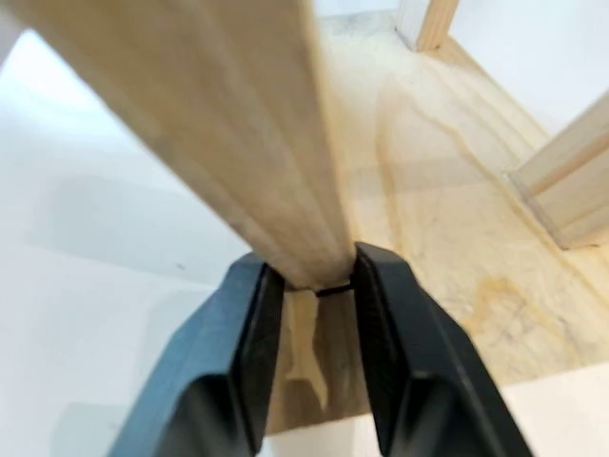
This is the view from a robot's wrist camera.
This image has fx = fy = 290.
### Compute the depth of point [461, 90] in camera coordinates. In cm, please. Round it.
17

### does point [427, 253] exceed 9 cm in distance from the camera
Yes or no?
Yes.

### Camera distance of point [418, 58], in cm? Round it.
18

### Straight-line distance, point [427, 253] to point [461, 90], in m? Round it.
0.11

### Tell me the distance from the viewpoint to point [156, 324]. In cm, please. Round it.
10

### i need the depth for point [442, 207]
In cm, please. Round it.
12

